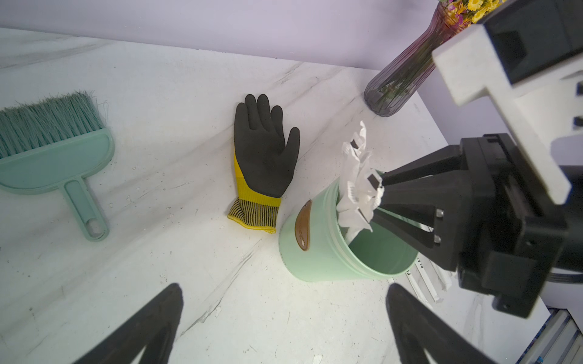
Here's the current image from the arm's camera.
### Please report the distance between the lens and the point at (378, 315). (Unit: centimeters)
32.7 centimetres

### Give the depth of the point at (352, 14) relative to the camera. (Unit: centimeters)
47.1 centimetres

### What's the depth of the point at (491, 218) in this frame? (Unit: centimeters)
11.7 centimetres

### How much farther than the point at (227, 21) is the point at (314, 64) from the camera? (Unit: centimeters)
12.2 centimetres

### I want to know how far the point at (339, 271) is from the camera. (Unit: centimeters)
20.4 centimetres

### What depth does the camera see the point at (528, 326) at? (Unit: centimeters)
44.0 centimetres

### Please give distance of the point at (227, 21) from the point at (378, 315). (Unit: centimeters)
56.9 centimetres

